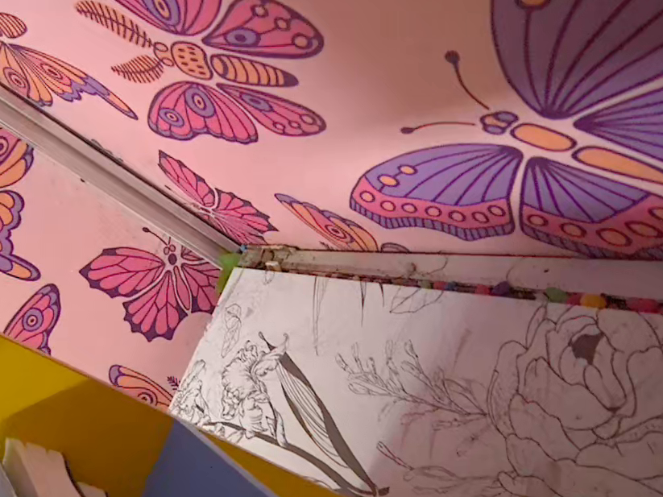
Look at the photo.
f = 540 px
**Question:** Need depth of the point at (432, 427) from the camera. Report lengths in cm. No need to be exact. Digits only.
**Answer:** 34

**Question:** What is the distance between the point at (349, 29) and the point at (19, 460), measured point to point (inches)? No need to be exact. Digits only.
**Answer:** 9

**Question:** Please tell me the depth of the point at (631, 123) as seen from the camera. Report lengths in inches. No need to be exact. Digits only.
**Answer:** 10

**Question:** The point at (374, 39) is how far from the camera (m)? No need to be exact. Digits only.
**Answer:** 0.27

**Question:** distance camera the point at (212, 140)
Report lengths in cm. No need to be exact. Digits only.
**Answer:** 44

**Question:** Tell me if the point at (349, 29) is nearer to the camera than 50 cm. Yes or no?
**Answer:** yes

